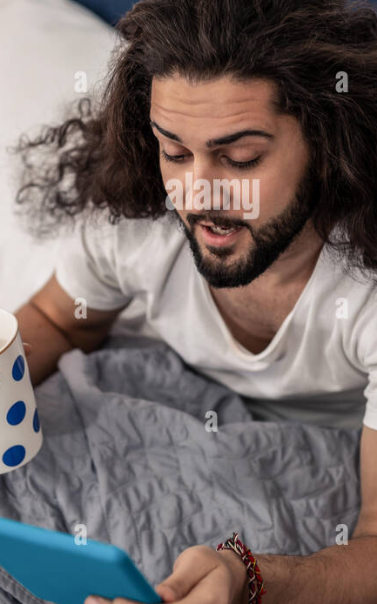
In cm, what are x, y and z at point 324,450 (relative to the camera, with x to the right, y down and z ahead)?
(15, 17, 120)

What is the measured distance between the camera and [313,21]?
1.04 meters

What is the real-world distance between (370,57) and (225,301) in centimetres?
34

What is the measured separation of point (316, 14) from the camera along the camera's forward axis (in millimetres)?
1044

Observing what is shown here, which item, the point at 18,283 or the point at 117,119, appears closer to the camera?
the point at 117,119

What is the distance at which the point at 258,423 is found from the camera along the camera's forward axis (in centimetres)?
120

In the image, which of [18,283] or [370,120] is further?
[18,283]

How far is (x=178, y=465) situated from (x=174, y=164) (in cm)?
32

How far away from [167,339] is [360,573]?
0.41 meters

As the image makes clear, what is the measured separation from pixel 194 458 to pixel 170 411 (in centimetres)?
7

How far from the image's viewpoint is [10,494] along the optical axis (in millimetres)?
1127

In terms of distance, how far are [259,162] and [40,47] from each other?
29.5 inches

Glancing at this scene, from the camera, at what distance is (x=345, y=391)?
1271 millimetres

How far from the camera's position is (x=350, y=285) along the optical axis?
45.0 inches

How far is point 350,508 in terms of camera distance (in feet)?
3.82

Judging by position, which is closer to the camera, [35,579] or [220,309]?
[35,579]

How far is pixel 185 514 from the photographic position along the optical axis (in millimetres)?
1117

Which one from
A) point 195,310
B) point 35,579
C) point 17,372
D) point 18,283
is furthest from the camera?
point 18,283

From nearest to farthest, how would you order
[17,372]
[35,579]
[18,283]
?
[35,579], [17,372], [18,283]

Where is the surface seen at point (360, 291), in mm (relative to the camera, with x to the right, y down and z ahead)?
(183, -11, 1134)

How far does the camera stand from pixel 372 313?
1.13 m

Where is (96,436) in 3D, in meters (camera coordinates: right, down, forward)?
(-0.10, 0.15, 1.18)

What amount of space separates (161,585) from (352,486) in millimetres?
409
